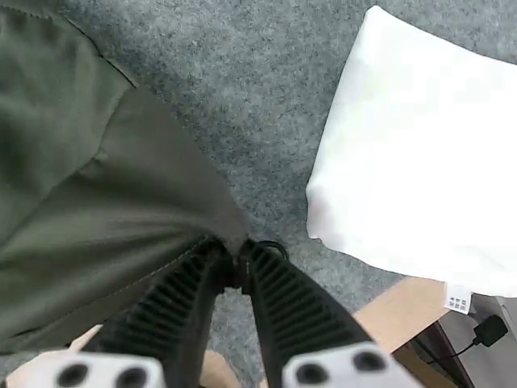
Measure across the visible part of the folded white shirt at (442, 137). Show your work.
Real size ≈ 14.7 cm
Endpoints: (402, 273), (468, 51)
Size in pixels = √((468 - 402)² + (273 - 51)²) = 232 px
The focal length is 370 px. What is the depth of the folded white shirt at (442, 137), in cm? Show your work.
Distance = focal length × real size / size in pixels = 370 × 14.7 / 232 = 23.4 cm
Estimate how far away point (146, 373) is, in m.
0.073
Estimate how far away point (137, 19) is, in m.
0.212
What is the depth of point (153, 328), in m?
0.087
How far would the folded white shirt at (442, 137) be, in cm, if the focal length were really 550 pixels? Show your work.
Distance = focal length × real size / size in pixels = 550 × 14.7 / 232 = 34.8 cm
